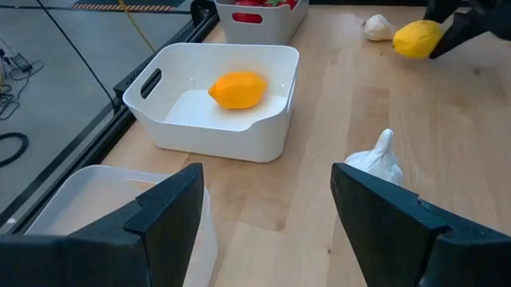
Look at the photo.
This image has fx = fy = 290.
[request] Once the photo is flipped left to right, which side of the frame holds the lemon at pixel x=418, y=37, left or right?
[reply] left
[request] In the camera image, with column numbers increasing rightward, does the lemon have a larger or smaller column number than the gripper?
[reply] larger
